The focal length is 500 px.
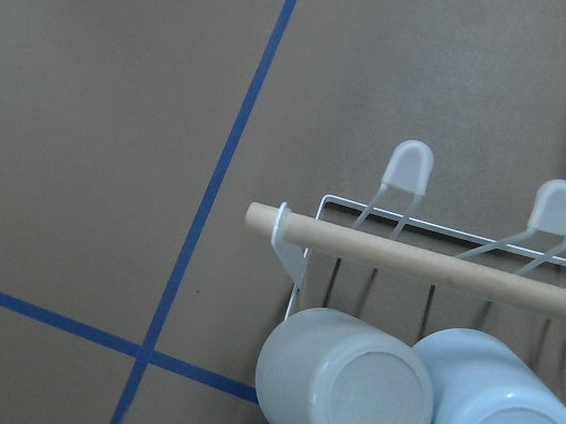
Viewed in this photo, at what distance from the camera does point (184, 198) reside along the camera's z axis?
410mm

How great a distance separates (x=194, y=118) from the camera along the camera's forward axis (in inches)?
16.88

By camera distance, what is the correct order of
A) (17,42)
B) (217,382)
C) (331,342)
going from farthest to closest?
(17,42) → (217,382) → (331,342)

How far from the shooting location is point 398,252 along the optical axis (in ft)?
0.674

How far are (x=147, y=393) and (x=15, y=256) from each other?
0.517ft

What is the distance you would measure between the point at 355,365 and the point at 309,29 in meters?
0.324

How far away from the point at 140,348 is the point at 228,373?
70mm

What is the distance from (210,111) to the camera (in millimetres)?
429

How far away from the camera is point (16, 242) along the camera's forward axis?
0.414 m

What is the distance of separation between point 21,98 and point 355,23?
30.3 cm

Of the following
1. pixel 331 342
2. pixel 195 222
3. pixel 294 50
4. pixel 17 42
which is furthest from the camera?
pixel 17 42

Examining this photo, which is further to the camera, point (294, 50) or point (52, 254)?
point (294, 50)

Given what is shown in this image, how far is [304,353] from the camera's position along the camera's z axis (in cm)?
23.3

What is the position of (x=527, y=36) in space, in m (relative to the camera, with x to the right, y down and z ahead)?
(0.207, -0.149, 0.418)

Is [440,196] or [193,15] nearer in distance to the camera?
[440,196]

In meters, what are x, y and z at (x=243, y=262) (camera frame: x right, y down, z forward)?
(-0.031, 0.039, 0.390)

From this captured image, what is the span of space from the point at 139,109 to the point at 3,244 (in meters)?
0.158

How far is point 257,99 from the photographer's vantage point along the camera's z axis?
16.84 inches

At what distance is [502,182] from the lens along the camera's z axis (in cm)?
38.6

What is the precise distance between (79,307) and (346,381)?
264 mm

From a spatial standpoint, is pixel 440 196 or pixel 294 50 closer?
pixel 440 196

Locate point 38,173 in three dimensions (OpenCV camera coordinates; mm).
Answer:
(-207, -32, 430)

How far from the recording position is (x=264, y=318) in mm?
377
